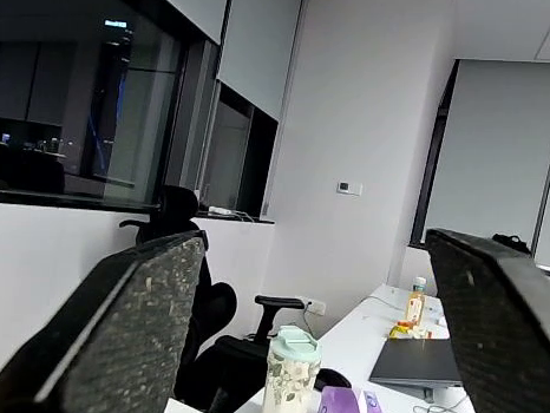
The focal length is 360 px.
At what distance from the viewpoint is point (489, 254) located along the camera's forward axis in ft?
0.218

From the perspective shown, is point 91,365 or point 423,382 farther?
point 423,382

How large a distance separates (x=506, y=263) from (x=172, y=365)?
7.3 cm

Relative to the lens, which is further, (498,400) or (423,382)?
(423,382)

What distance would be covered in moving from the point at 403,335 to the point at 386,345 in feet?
0.312

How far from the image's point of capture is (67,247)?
1230 millimetres

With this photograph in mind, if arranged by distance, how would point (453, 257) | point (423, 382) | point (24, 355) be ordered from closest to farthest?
point (24, 355) → point (453, 257) → point (423, 382)

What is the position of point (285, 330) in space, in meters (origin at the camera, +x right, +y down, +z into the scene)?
(0.017, 0.206, 0.585)

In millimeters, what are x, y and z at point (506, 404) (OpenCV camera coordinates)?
(41, 35, 59)

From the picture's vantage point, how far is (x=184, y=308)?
0.286 ft

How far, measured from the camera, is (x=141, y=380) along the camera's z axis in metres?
0.069

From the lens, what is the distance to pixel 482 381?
6.7 centimetres

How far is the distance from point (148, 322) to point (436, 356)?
39.59 inches

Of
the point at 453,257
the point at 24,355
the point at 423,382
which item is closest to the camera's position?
the point at 24,355

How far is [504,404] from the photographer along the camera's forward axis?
0.196ft

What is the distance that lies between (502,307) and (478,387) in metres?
0.020

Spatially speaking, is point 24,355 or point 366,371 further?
point 366,371

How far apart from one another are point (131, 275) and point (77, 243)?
4.414 feet

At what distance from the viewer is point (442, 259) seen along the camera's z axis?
0.272ft

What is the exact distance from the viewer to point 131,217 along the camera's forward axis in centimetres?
141.8

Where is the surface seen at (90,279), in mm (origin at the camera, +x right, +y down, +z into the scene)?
(-34, 13, 69)

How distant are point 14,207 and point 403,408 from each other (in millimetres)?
1138

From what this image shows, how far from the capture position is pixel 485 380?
0.066 meters
